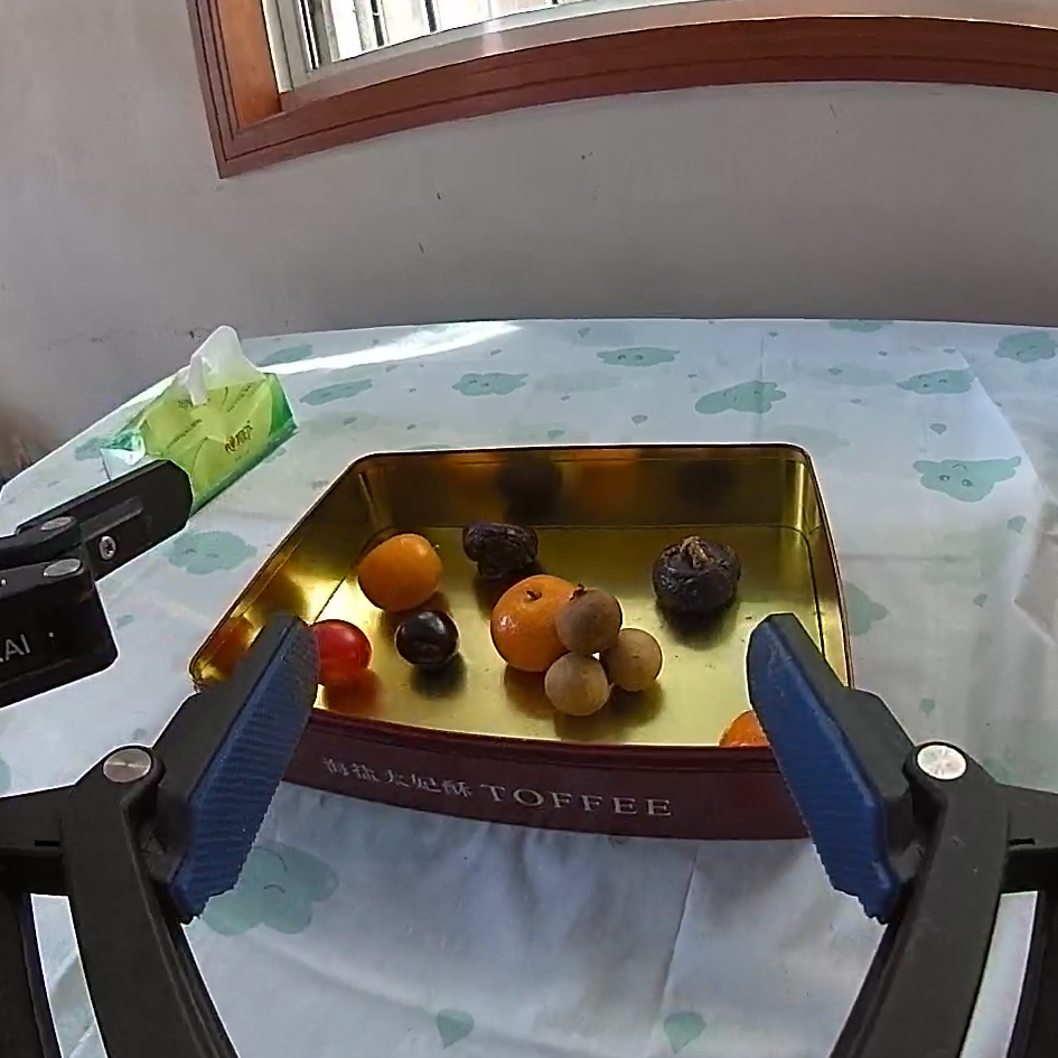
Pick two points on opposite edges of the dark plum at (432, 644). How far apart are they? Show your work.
Physical size ≈ 2.8 cm
Edges: (405, 616), (452, 664)
Size in the image = sqrt((452 - 405)^2 + (664 - 616)^2) = 67 px
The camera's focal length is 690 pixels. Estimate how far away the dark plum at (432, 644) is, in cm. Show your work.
Distance = focal length * physical size / size in the image = 690 * 2.8 / 67 = 28.8 cm
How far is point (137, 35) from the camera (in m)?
0.84
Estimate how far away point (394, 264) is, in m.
0.86
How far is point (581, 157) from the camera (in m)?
0.70
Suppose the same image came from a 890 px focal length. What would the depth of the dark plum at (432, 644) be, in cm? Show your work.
Distance = focal length * physical size / size in the image = 890 * 2.8 / 67 = 37.2 cm
